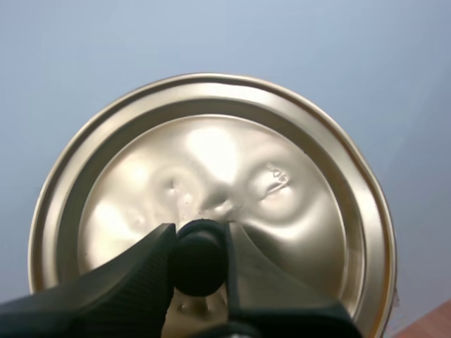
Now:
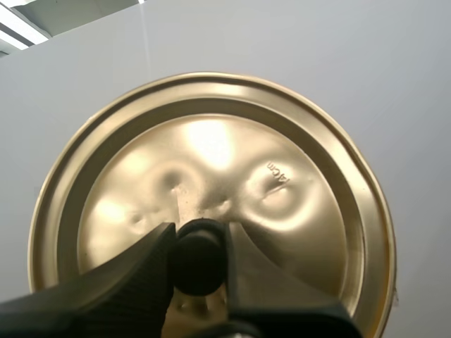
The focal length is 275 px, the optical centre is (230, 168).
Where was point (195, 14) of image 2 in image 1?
out of view
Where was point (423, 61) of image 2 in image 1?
out of view
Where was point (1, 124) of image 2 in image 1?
out of view
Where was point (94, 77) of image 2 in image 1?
out of view
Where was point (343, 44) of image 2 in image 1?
out of view
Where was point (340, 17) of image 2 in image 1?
out of view
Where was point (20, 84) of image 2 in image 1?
out of view
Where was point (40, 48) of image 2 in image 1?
out of view
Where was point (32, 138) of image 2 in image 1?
out of view
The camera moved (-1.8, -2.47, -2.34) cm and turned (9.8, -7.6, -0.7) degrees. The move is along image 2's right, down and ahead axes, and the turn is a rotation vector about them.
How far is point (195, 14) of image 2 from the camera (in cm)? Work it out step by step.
In image 1: out of view, so can't triangulate
Depth by eye: about 31.8 cm
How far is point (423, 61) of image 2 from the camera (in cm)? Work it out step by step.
In image 1: out of view, so can't triangulate
Depth by eye: about 27.8 cm
